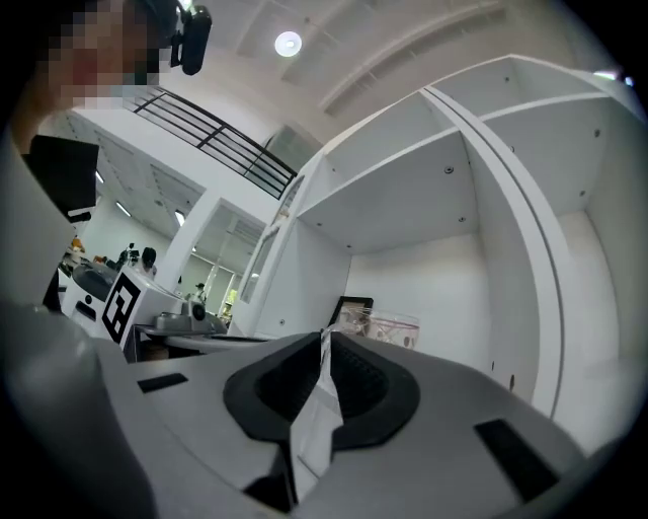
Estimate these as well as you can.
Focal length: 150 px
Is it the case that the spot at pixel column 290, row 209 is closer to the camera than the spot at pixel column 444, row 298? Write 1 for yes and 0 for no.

0

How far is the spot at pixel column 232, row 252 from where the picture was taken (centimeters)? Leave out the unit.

388.3

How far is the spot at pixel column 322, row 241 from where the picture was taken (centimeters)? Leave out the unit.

45.2

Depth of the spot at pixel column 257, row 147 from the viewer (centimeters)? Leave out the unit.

224.2

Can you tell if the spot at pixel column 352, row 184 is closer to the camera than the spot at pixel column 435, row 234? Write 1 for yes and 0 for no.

1

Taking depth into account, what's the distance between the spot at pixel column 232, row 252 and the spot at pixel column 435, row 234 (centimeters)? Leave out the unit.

459.1

